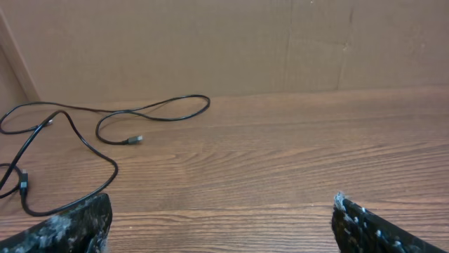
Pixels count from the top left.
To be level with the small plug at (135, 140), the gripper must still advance 30 cm.
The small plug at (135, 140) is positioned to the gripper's left.
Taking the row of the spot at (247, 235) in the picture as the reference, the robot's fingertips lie above it.
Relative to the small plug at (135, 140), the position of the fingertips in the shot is lower.
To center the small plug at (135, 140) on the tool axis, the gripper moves 17 cm left and 14 cm down.
